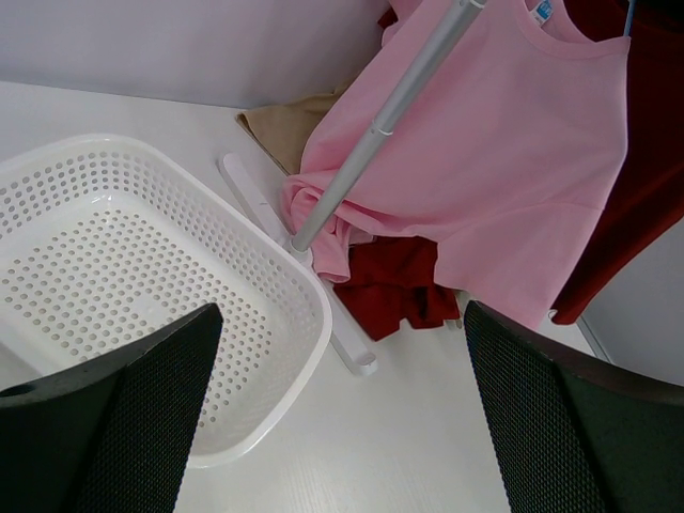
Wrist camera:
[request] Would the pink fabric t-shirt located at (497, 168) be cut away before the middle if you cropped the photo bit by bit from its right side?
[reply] yes
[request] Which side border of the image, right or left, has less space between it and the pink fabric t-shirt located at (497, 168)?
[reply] right
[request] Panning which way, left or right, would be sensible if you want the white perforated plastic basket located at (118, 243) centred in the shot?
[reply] left
